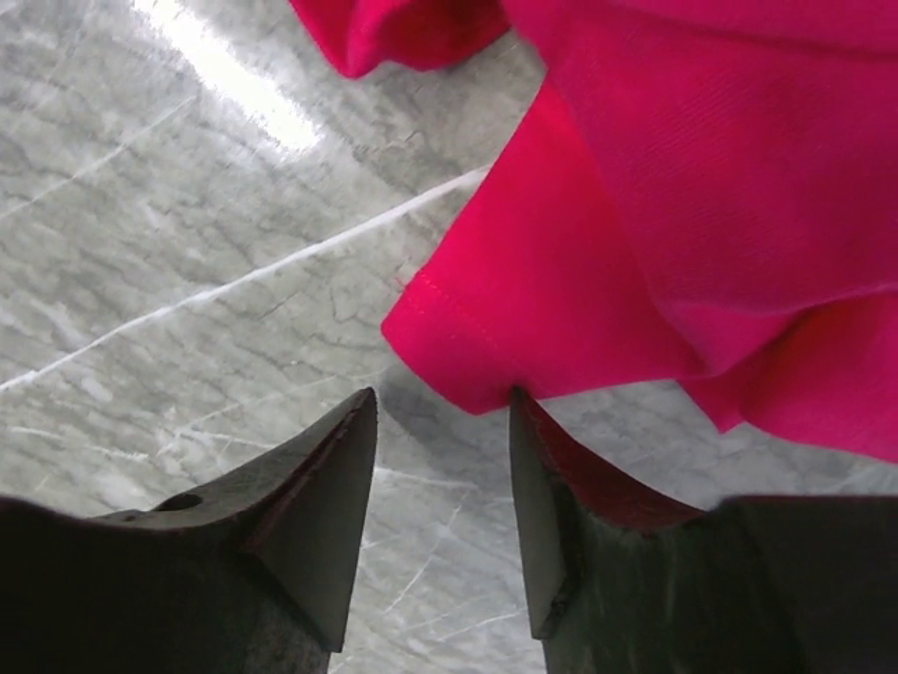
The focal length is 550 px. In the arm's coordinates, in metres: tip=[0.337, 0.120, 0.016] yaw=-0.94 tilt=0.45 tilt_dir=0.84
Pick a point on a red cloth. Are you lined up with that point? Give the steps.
Red cloth: pixel (684, 216)
Where the gripper would land: (440, 401)
Error right in the image ≈ 0.043 m
Error up in the image ≈ 0.062 m
Image right, in the arm's axes = (cos(yaw), sin(yaw)) = (cos(-0.94), sin(-0.94)) = (0.590, -0.808)
Image up, in the arm's axes = (-sin(yaw), cos(yaw)) = (0.808, 0.590)
Move = error right × image right + error up × image up = 0.043 × (0.590, -0.808) + 0.062 × (0.808, 0.590) = (0.075, 0.002) m
Goal = tip + move = (0.337, 0.120) + (0.075, 0.002) = (0.412, 0.122) m
Length of the move = √(0.075² + 0.002²) = 0.075 m
Lined up (within 0.02 m)? 0.075 ≥ 0.02, so no
